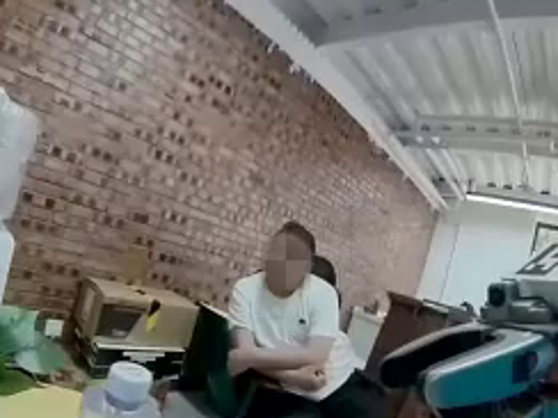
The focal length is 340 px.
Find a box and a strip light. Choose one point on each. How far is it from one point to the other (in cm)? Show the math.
Box: pixel (115, 311), depth ≈ 176.7 cm
Strip light: pixel (481, 197), depth ≈ 446.5 cm
Gap across the image ≈ 453.2 cm
Depth gap = 446.5 - 176.7 = 269.8 cm
Distance = √(gap across the image² + depth gap²) = √(453.2² + 269.8²) = 527.4 cm
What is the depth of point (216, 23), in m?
2.19
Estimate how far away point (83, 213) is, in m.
1.95
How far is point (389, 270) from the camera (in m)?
4.69
